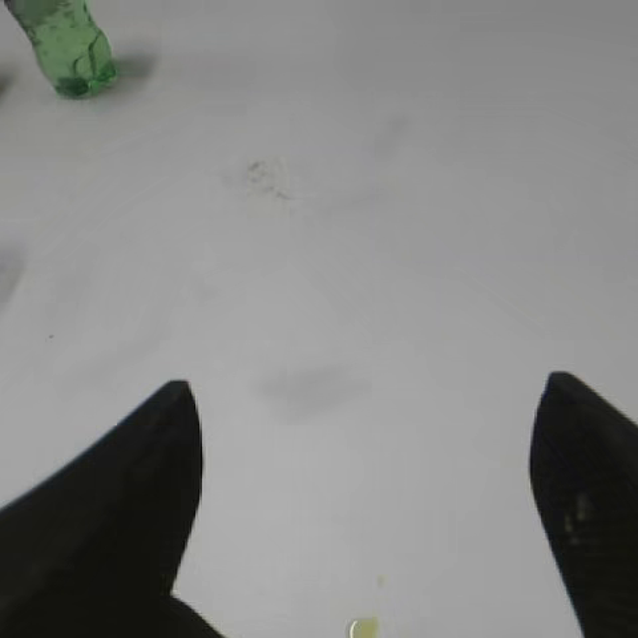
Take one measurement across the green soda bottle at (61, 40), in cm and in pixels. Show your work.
Physical size ≈ 5.2 cm
Opposite edges: (36, 54), (94, 23)
Size in the image = √((94 - 36)² + (54 - 23)²) = 66 px
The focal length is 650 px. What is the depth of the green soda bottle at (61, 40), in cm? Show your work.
Distance from the camera = focal length × physical size / size in the image = 650 × 5.2 / 66 = 51.2 cm
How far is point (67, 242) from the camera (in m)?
0.462
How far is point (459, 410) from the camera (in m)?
0.356
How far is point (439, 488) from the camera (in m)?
0.332
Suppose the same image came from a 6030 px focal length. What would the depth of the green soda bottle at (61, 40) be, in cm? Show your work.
Distance from the camera = focal length × physical size / size in the image = 6030 × 5.2 / 66 = 475.1 cm
